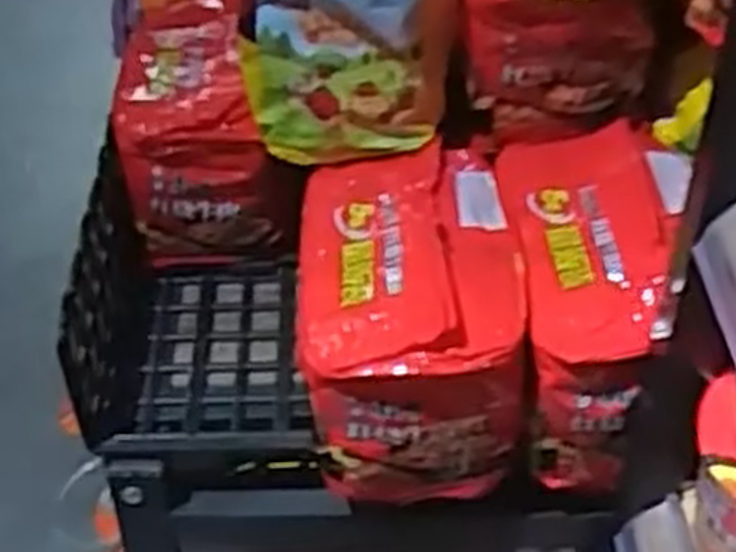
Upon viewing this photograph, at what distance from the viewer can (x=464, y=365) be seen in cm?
66.9

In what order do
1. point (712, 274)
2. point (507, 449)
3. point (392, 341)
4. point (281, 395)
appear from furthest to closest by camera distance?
point (281, 395) > point (507, 449) > point (392, 341) > point (712, 274)

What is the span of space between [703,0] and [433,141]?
19.0 centimetres

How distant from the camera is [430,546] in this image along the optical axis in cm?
84.2

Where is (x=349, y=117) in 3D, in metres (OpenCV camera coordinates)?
(-0.013, -0.107, 0.780)

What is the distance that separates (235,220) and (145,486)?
0.685ft

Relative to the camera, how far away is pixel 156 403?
2.698 ft

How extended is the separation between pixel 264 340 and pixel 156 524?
0.513 ft

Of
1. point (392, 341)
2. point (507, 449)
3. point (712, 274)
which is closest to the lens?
point (712, 274)

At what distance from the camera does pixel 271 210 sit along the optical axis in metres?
0.86

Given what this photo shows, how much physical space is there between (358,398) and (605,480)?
19.4 cm

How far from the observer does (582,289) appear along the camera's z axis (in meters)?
0.72

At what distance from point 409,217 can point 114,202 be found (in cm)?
26.2

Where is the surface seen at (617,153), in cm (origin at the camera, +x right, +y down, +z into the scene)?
(16.3, -8.1, 77.7)

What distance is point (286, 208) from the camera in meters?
0.86

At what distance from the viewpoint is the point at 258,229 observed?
87.5cm

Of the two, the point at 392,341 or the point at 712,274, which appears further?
the point at 392,341

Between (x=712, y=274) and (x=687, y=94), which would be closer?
(x=712, y=274)

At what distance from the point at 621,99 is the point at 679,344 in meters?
0.19

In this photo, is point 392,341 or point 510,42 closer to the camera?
point 392,341

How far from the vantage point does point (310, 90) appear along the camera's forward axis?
30.15 inches

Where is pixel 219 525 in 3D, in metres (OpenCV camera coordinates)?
(-0.107, 0.180, 0.827)

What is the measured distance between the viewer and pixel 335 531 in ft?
2.72
